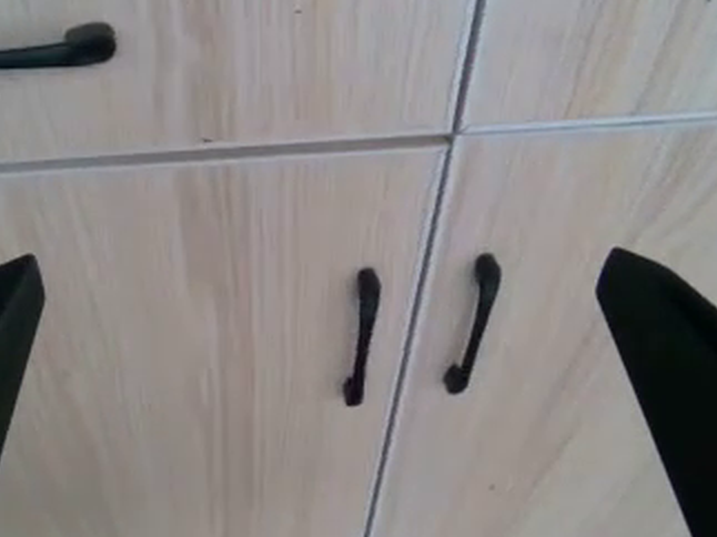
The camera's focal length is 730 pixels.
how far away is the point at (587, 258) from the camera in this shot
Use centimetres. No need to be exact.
Depth: 51 cm.
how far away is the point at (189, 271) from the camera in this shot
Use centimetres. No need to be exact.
Depth: 43 cm.
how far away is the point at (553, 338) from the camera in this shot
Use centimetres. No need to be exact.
Depth: 57 cm.
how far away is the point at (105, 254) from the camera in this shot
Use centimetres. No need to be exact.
Depth: 40 cm.
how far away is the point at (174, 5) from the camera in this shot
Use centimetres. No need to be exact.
Depth: 31 cm.
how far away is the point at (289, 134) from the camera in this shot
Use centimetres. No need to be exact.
Depth: 37 cm.
